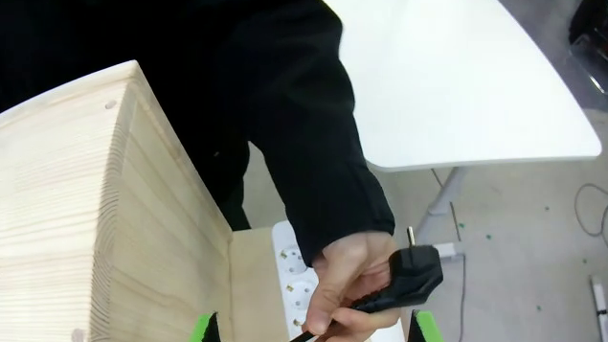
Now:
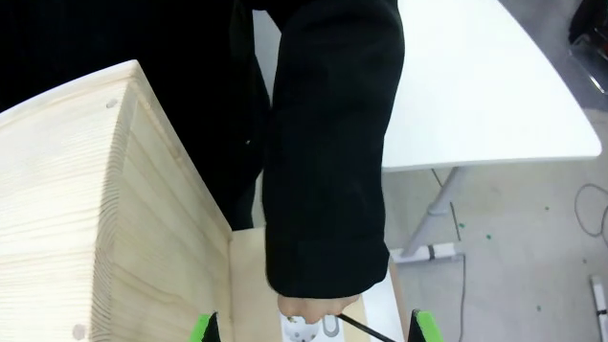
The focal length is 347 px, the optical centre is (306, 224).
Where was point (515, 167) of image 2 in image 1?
[515, 167]
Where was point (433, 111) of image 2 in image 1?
[433, 111]
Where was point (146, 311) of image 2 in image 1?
[146, 314]
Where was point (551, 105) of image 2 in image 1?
[551, 106]
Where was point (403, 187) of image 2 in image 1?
[404, 187]
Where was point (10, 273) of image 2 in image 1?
[8, 276]
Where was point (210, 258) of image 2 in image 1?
[210, 259]
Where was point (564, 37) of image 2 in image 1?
[564, 37]
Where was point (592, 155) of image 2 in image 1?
[592, 155]
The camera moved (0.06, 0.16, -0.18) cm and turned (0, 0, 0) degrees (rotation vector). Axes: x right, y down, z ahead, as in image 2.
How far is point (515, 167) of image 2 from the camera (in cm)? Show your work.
Same point in image 1: (515, 167)
Lens distortion: too large to triangulate
Estimated depth ≈ 159.3 cm
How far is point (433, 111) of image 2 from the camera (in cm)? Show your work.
Same point in image 1: (433, 111)
Lens distortion: too large to triangulate
Estimated depth ≈ 62.6 cm
